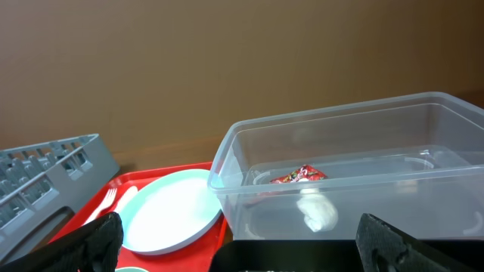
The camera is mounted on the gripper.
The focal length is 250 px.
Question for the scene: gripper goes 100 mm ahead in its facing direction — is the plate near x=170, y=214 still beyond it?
Yes
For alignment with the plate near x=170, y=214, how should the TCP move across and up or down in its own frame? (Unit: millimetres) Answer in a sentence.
Move 113 mm to the left and 208 mm down.
